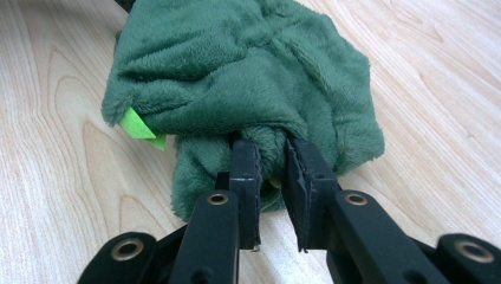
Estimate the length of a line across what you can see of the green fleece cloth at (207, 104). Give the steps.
Physical size: about 12.1 cm
Endpoints: (104, 117), (369, 85)
Size in the image = sqrt((369 - 104)^2 + (117 - 85)^2) = 267 px
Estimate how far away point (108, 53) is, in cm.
18.5
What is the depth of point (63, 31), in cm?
19.2
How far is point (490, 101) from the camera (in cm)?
19.5
